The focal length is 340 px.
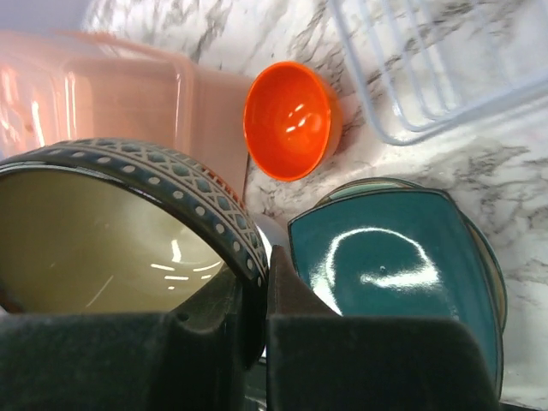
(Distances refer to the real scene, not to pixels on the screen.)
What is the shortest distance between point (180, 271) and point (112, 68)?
8.29 inches

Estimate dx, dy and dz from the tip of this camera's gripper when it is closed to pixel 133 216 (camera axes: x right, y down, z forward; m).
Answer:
(-0.061, -0.015, 0.009)

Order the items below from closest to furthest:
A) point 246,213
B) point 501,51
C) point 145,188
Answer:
point 145,188
point 246,213
point 501,51

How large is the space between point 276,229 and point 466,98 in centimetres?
21.8

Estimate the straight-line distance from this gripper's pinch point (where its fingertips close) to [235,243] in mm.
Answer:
53

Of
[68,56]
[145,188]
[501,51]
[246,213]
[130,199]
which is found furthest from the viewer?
[68,56]

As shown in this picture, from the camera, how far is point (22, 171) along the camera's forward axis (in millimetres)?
94

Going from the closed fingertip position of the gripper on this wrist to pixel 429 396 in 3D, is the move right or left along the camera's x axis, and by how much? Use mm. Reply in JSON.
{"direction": "right", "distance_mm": 19}

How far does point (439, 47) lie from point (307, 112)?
0.411 ft

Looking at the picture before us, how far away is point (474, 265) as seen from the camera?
0.246 metres

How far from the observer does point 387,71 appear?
301 mm

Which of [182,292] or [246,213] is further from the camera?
[182,292]

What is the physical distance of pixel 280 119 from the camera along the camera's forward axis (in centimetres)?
35.7

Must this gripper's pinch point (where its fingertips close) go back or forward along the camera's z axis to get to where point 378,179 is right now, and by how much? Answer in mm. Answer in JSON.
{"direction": "forward", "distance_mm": 151}

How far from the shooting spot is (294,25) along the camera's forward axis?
35.9 cm

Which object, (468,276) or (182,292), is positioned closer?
(182,292)

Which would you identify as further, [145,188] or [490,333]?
[490,333]

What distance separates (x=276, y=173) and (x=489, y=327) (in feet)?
0.730

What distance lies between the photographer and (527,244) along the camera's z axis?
0.254 meters

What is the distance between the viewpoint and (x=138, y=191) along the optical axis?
86 millimetres

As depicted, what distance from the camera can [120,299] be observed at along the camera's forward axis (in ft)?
0.524

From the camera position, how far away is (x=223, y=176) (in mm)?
408

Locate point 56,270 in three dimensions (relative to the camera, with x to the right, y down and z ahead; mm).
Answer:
(-97, 28, 147)

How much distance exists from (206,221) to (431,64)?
265 mm

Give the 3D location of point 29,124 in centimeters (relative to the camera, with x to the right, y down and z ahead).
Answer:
(-28.1, -9.4, 37.8)

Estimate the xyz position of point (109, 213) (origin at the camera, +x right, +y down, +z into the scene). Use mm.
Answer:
(-77, 3, 154)
